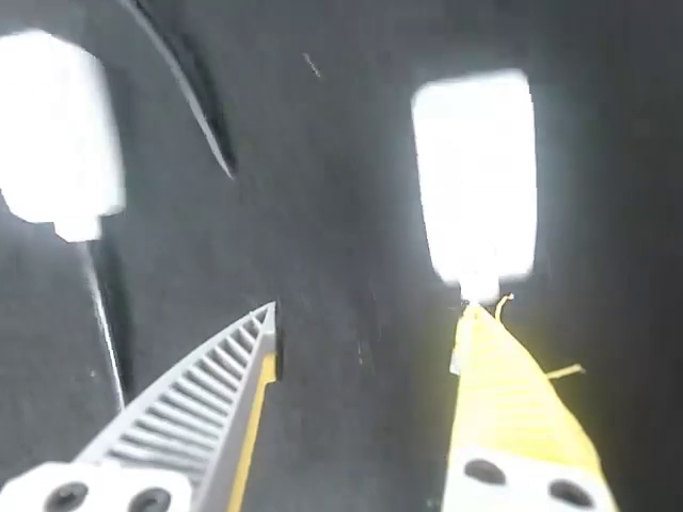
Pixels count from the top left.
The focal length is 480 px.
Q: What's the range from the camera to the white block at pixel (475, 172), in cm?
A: 15
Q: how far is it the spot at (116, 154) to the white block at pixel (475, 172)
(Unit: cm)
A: 11
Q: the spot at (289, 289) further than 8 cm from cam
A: Yes
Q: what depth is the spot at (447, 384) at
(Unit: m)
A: 0.16
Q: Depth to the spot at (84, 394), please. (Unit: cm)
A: 17
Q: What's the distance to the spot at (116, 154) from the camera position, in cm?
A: 15
